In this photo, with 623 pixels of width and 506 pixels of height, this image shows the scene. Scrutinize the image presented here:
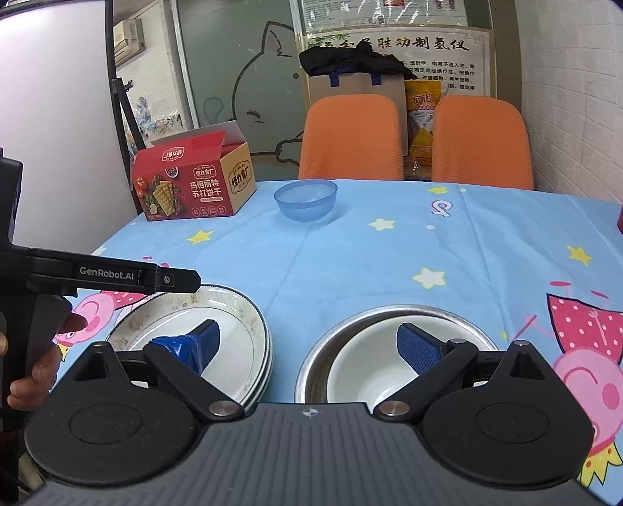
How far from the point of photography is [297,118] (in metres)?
1.47

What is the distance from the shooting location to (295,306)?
303mm

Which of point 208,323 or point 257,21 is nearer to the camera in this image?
point 208,323

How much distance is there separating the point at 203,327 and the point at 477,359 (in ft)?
0.37

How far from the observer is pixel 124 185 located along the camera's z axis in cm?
73.3

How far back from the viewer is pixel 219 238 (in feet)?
1.48

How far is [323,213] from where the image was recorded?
44.2cm

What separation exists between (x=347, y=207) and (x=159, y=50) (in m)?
1.90

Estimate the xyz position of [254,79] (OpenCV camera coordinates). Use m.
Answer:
(-0.321, -0.968, 1.391)

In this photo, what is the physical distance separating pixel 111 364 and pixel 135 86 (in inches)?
92.52

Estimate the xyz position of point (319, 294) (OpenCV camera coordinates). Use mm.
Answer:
(9, 45, 314)

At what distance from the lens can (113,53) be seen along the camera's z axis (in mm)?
517

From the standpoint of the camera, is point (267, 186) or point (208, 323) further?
point (267, 186)

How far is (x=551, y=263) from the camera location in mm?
284

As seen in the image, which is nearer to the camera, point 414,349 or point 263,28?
point 414,349

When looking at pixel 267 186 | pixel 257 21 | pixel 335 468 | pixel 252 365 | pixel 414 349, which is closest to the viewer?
pixel 335 468

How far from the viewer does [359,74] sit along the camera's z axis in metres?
1.04

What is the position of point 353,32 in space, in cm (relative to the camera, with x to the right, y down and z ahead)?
(19.8, -104.5, 107.5)

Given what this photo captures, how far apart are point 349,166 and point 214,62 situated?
1.16 meters

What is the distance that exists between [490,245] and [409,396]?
0.35m

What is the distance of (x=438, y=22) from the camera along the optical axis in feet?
2.99

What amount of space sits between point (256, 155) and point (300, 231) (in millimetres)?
1392

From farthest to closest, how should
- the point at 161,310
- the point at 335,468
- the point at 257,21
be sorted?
the point at 257,21 → the point at 161,310 → the point at 335,468
